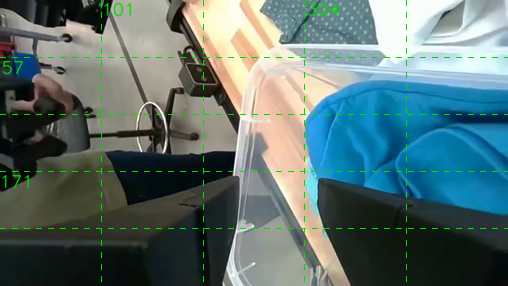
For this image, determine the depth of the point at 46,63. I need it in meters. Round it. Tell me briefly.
4.0 metres.
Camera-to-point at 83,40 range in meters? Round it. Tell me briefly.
The depth is 3.2 metres.
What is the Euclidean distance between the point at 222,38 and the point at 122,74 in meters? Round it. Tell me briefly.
~2.6 metres
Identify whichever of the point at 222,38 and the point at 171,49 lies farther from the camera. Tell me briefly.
The point at 171,49 is further away.
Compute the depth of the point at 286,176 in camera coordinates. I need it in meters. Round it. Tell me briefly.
Roughly 0.3 metres from the viewpoint.
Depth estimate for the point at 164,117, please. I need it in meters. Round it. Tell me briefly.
About 2.0 metres from the camera.
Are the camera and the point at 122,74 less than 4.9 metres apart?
Yes
